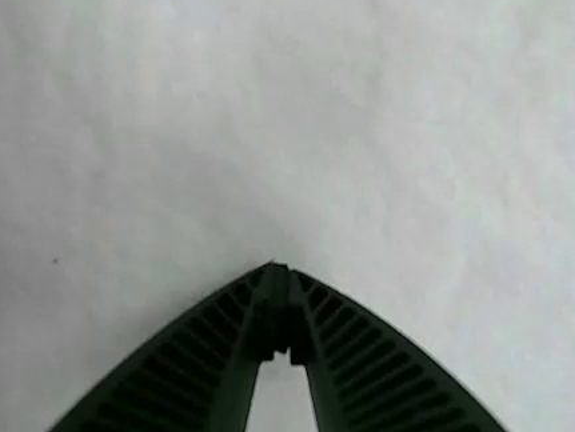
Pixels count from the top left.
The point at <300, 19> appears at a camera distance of 11.8 centimetres.
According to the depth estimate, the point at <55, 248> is 13.4 centimetres from the camera.
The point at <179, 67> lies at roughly 12.3 centimetres from the camera.
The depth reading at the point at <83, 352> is 13.8 centimetres.
